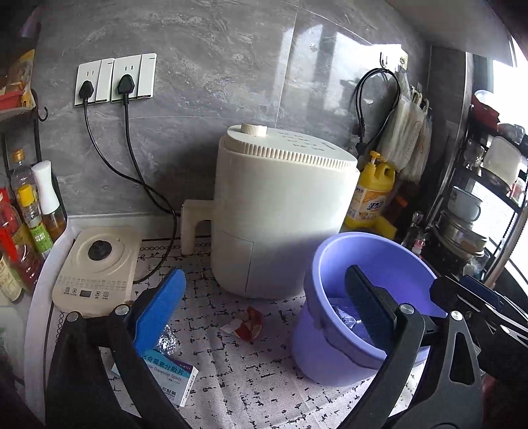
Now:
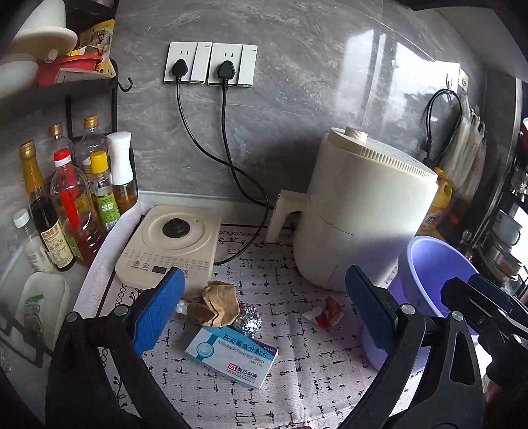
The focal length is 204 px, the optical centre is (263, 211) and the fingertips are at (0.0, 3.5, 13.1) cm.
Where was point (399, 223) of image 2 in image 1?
[315, 220]
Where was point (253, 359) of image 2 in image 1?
[170, 377]
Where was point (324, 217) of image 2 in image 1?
[226, 225]
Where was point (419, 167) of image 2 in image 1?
[334, 157]
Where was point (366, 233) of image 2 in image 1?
[276, 235]
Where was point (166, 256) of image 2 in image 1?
[91, 280]
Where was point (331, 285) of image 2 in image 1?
[250, 294]
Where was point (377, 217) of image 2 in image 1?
[286, 217]
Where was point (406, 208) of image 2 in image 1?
[321, 203]
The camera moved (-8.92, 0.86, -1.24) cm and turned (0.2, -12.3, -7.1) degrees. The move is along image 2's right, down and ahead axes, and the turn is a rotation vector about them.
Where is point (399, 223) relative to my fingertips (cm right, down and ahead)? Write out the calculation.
Match in image 1: (315, 220)
Lens distortion: too large to triangulate
Depth ≈ 24.8 cm
Right of the camera ≈ 19.8 cm
Down from the camera ≈ 1.7 cm
From the fingertips = (right, down, depth) - fingertips = (19.8, 1.7, 24.8) - (0.0, 3.5, 13.1) = (19.8, -1.8, 11.7) cm
Would closing now pinch that exact spot? no
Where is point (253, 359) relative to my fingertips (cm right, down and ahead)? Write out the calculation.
Match in image 1: (170, 377)
Lens distortion: too large to triangulate
Depth ≈ 20.4 cm
Right of the camera ≈ -1.2 cm
Down from the camera ≈ 18.5 cm
From the fingertips = (right, down, depth) - fingertips = (-1.2, 18.5, 20.4) - (0.0, 3.5, 13.1) = (-1.2, 15.0, 7.3) cm
Would closing now pinch that exact spot? no
